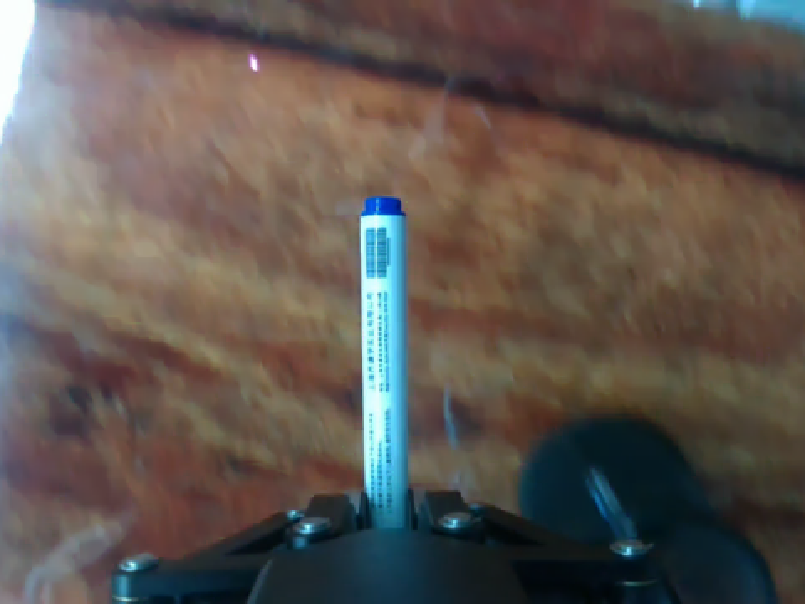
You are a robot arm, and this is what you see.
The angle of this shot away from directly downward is 15 degrees.
